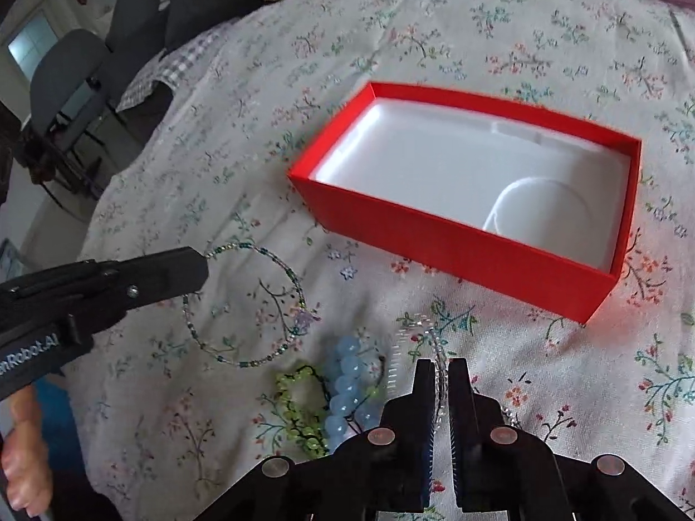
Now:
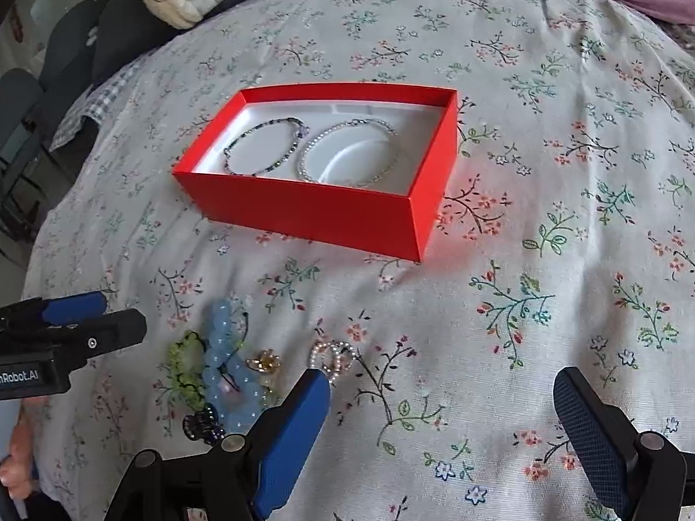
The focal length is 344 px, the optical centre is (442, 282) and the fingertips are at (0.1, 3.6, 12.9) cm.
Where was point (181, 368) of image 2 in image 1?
[294, 408]
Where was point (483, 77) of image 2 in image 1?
[633, 110]
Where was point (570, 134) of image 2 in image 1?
out of view
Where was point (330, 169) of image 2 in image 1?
[498, 207]
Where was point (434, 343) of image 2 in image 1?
[594, 416]
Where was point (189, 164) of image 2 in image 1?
[307, 166]
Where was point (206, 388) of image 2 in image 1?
[328, 438]
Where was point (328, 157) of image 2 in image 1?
[499, 192]
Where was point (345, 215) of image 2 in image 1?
[521, 269]
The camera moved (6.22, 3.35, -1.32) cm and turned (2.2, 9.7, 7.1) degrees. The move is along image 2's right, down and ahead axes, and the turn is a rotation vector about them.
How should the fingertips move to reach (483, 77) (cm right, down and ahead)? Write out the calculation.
In image 1: (633, 110)
Lens distortion: too large to triangulate
Depth by eye ≈ 26.4 cm
Right of the camera ≈ 3.7 cm
Down from the camera ≈ -18.2 cm
From the fingertips = (right, down, depth) − fingertips = (3.7, -18.2, 26.4) − (0.1, 3.6, 12.9) = (3.6, -21.8, 13.5) cm
Between the fingers? no
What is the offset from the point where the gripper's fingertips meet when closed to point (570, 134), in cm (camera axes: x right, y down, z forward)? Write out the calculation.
In image 1: out of view, so can't triangulate
Depth by eye ≈ 23.3 cm
Right of the camera ≈ 9.8 cm
Down from the camera ≈ -11.4 cm
From the fingertips = (right, down, depth) − fingertips = (9.8, -11.4, 23.3) − (0.1, 3.6, 12.9) = (9.7, -15.0, 10.4) cm
Between the fingers? no
